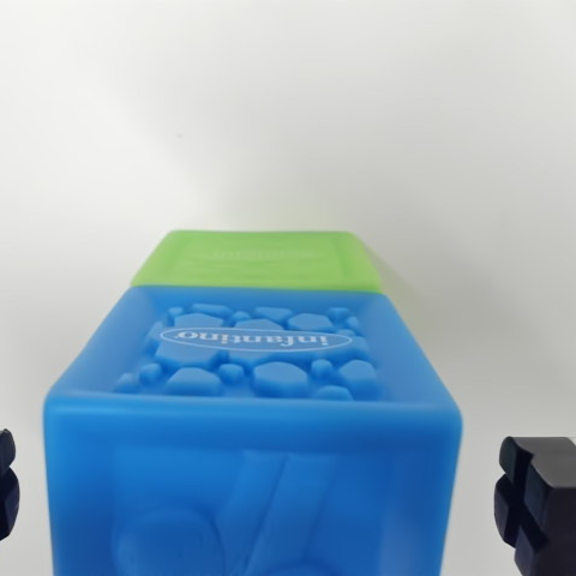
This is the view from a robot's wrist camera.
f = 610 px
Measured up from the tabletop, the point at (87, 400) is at 0.10 m.
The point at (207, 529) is 0.10 m above the tabletop.
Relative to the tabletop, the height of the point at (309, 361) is 0.09 m.
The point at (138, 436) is 0.10 m above the tabletop.
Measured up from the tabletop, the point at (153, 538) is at 0.10 m.
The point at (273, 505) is 0.10 m above the tabletop.
